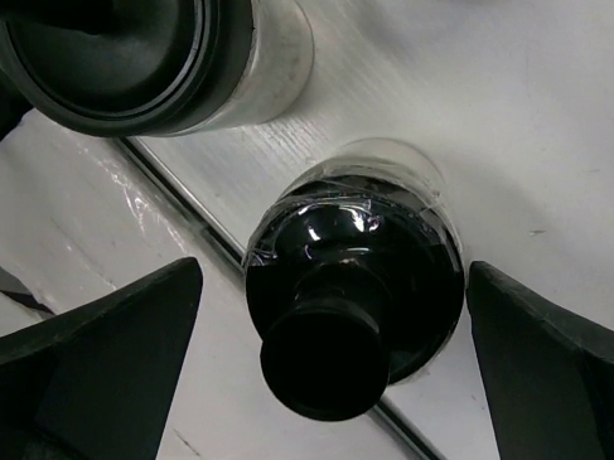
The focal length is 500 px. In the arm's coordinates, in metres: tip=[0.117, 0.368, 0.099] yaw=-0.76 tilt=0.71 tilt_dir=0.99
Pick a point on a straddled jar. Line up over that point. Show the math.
Straddled jar: pixel (358, 257)
Spot straight below the gripper: (331, 271)
Gap right in the picture ≈ 0.012 m
Gap up in the picture ≈ 0.013 m
Picture right, in the arm's axes = (cos(yaw), sin(yaw)) = (cos(-0.76), sin(-0.76)) = (0.725, -0.689)
Picture up, in the arm's axes = (-sin(yaw), cos(yaw)) = (0.689, 0.725)
Move = gap right × picture right + gap up × picture up = 0.012 × (0.725, -0.689) + 0.013 × (0.689, 0.725) = (0.018, 0.001) m
Goal = tip + move = (0.117, 0.368) + (0.018, 0.001) = (0.135, 0.369) m
Distance to move = √(0.018² + 0.001²) = 0.018 m
Lined up before the move (within 0.02 m)? 0.018 < 0.02, so yes
